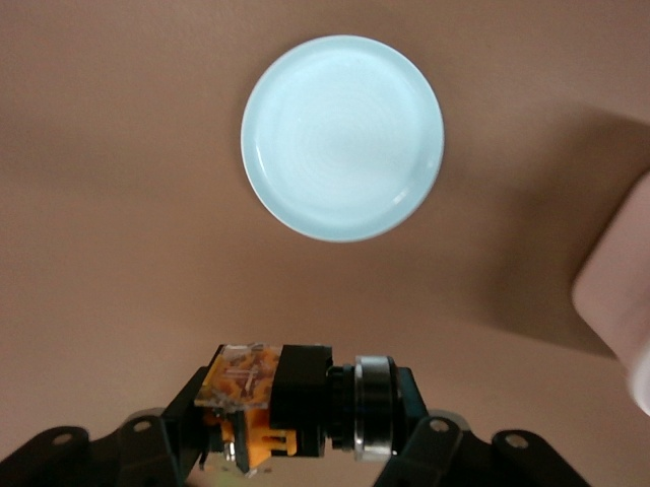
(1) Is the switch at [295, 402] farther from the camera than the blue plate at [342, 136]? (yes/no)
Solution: No.
